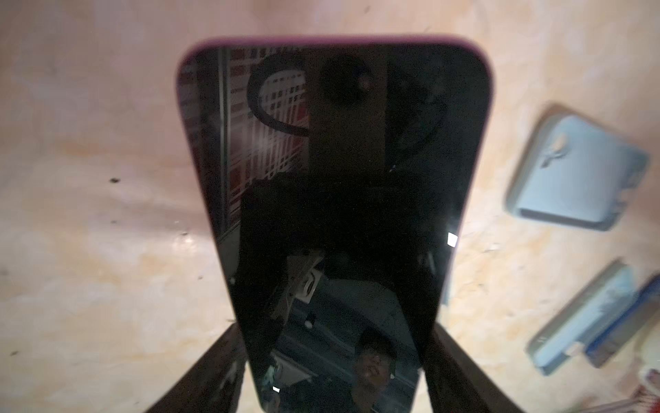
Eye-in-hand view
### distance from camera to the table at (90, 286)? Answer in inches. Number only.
4.5

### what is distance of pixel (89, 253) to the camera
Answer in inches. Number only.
4.3

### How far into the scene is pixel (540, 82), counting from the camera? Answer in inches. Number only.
6.1

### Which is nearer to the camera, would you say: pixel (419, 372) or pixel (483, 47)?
pixel (419, 372)

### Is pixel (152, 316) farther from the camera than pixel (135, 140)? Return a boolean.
true

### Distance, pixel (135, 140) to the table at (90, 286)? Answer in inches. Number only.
2.9

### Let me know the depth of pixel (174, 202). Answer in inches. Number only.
4.4

